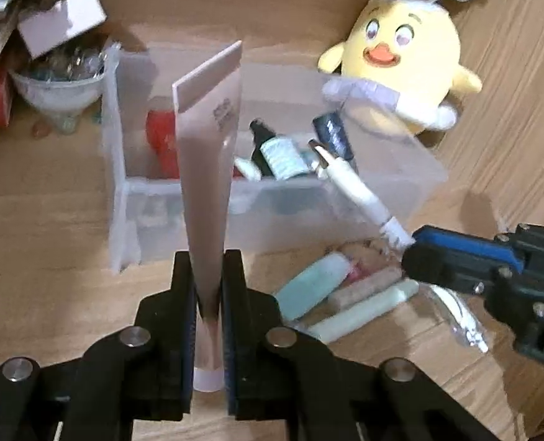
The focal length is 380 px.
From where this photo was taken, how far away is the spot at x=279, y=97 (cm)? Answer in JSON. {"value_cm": 36.3}
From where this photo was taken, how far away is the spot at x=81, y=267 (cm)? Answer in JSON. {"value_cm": 21.9}
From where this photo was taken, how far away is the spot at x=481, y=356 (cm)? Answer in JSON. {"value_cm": 27.0}
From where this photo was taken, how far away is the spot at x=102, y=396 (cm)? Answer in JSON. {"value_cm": 6.2}
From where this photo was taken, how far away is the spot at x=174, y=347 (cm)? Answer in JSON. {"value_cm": 8.0}
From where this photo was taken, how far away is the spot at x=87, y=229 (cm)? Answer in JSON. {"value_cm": 24.0}
